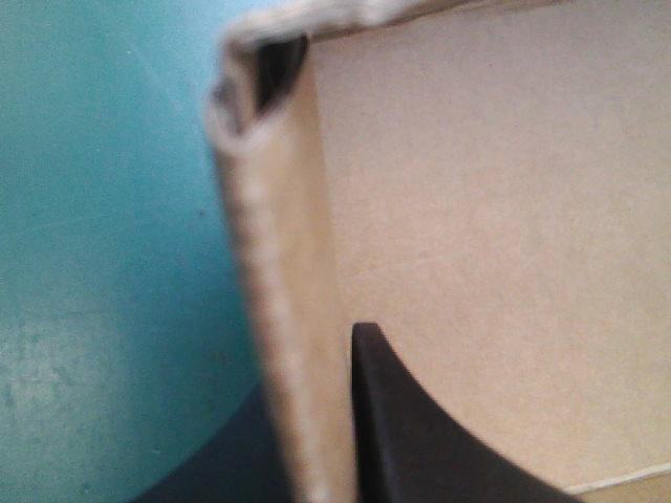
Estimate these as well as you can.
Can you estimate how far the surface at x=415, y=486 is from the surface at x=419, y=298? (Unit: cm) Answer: 12.9 cm
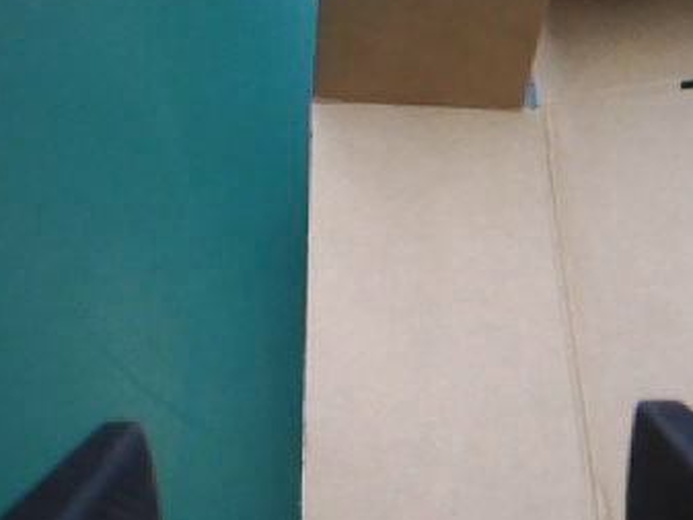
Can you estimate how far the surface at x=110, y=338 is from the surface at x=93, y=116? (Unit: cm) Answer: 13.0 cm
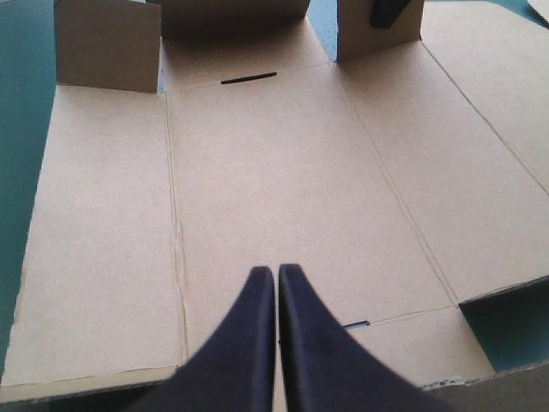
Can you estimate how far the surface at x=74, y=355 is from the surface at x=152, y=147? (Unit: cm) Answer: 19.4 cm
